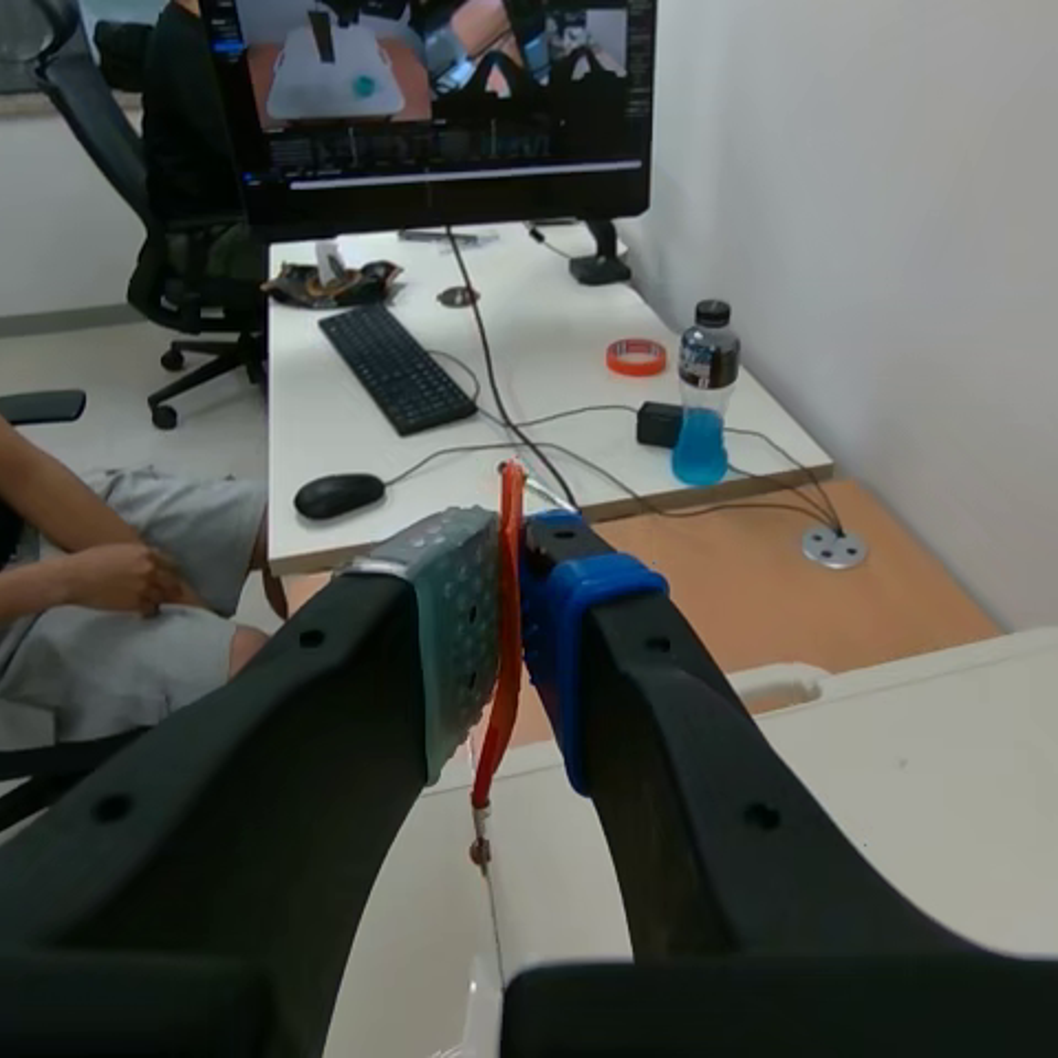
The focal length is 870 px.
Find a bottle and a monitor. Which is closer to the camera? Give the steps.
Bottle: at (710, 347), depth ≈ 94.5 cm
Monitor: at (384, 115), depth ≈ 118.6 cm
Compare the depths: 94.5 < 118.6
Answer: bottle
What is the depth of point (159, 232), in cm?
219.6
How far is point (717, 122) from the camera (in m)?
1.256
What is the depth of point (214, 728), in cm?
7.3
